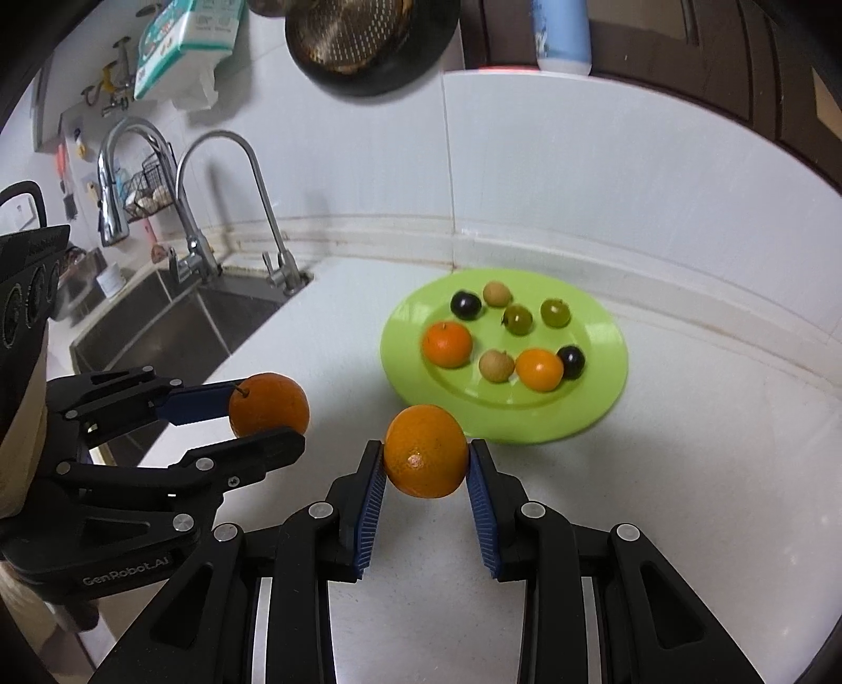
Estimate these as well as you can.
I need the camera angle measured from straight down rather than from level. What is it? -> 49°
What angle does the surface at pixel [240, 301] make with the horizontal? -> 1°
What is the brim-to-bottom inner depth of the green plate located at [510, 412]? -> 0.016 m
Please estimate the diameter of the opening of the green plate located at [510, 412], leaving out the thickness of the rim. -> 0.198 m
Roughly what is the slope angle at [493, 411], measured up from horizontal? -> 20°
